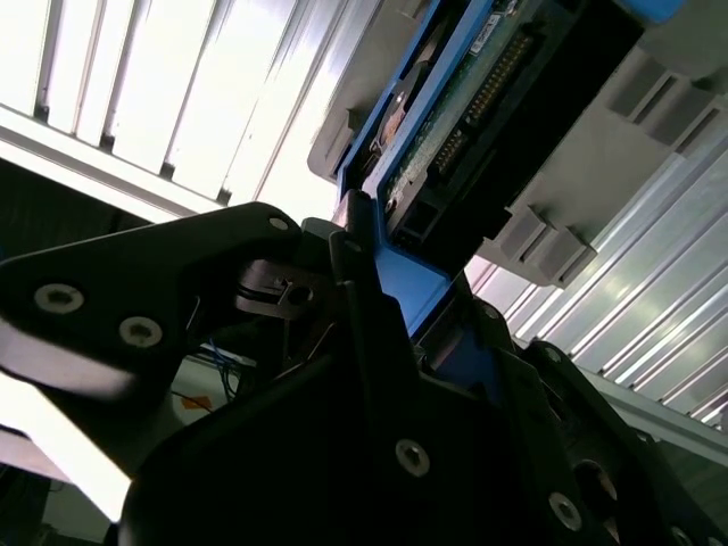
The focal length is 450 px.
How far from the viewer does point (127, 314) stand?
6.9 centimetres

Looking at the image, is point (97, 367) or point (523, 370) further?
point (523, 370)

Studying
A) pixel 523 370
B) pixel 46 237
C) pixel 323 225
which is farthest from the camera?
pixel 46 237

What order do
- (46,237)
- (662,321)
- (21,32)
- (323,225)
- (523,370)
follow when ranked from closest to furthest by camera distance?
(523,370) < (323,225) < (21,32) < (662,321) < (46,237)

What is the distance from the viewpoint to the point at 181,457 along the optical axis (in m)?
0.06

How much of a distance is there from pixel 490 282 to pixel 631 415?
8.88 inches

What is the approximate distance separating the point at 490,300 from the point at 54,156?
0.33 meters

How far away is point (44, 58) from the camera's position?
262 mm

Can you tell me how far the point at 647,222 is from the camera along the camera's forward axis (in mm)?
323

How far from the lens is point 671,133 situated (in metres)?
0.27

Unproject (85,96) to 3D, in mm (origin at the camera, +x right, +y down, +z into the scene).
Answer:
(-170, -107, 273)

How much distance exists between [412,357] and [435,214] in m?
0.05

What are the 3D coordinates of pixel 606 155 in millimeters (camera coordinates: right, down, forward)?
(159, -75, 291)

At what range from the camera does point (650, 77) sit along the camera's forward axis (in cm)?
25.3

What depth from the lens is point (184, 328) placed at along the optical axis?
7.3 cm

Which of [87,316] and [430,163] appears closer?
[87,316]

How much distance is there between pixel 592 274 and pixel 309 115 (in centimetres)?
24.2

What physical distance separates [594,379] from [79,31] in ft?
1.54

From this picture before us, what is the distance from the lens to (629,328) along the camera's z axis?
0.38 metres

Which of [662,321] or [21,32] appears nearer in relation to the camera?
[21,32]

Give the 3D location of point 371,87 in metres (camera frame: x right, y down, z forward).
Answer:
(0.005, -0.109, 0.267)

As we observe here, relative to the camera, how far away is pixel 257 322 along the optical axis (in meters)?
0.12

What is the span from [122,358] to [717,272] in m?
0.42
